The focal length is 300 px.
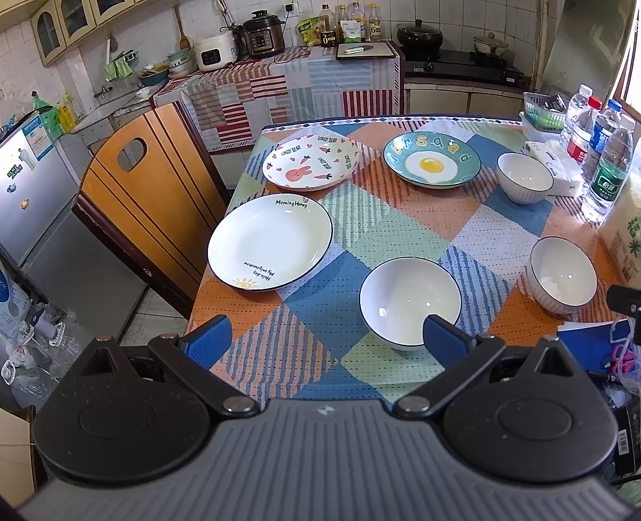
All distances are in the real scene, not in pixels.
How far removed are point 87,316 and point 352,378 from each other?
51.75 inches

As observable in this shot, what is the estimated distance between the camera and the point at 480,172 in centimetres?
54.4

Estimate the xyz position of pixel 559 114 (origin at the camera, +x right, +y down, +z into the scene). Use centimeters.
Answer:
(56.4, -31.9, 49.4)

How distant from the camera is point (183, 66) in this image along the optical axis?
1.431 meters

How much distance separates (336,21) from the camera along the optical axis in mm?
1320

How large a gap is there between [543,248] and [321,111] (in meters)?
1.319

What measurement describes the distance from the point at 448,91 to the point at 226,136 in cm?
121.6

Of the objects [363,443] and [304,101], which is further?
[304,101]

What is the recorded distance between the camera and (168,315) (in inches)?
51.95

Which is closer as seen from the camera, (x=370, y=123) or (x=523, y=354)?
(x=523, y=354)

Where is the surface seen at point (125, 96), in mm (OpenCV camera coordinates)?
(-1455, -1103, 1619)

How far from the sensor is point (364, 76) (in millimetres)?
1259

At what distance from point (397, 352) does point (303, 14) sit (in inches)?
70.52

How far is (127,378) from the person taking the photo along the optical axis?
0.060 m

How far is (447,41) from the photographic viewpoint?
137.5cm

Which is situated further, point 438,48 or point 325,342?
point 438,48

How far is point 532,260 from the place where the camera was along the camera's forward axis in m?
0.342

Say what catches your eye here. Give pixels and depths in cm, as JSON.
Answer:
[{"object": "small sun", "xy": [245, 284], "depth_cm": 42.3}]
